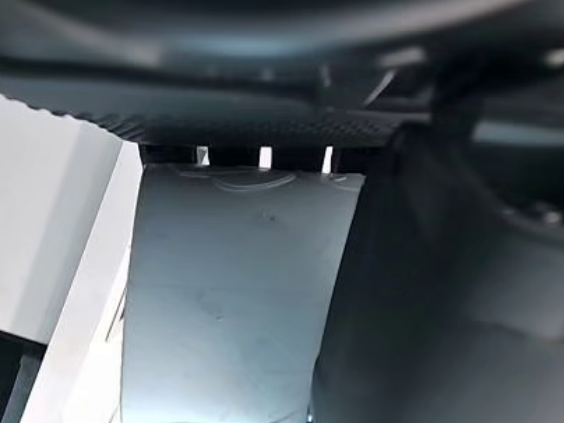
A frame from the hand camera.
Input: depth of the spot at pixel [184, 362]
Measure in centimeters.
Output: 8.0
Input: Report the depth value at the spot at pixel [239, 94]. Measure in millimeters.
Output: 54
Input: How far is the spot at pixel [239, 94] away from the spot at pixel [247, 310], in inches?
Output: 1.7
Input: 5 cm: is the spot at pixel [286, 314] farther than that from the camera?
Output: yes
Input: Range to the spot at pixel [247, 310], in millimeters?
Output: 81
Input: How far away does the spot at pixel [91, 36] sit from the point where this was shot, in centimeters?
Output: 4.6
